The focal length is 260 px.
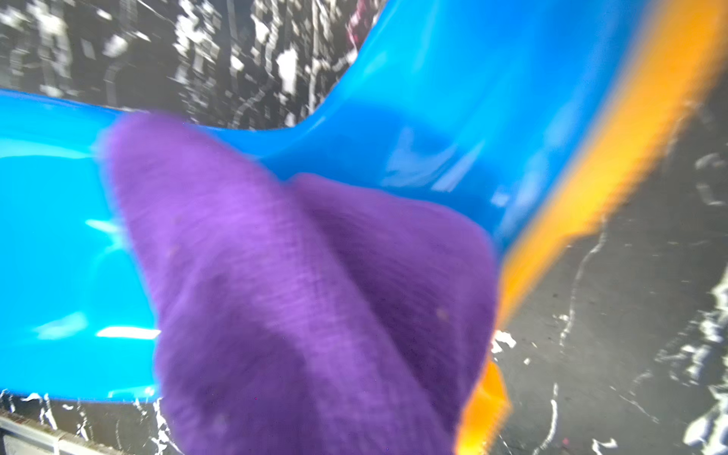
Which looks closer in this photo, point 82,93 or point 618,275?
point 618,275

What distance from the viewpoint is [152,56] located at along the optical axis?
0.514 ft

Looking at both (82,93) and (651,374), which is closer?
(651,374)

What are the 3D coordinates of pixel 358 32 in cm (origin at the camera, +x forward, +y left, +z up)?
(13.5, -0.3, 9.7)

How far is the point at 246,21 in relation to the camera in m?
0.144

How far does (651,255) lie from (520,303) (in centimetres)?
6.4

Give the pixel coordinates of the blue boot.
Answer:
(433, 118)

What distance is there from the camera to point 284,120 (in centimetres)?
14.9

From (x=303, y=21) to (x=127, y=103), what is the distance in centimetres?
12.5

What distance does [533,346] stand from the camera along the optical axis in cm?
14.4

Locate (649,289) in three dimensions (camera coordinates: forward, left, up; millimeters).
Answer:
(129, -150, -28)

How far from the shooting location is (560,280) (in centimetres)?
13.6

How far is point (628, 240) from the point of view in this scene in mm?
128

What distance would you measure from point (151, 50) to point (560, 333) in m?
0.286

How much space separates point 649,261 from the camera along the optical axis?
128 mm

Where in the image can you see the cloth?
[307,295]

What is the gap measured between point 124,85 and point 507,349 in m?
0.280

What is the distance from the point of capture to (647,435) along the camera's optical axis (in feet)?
0.461
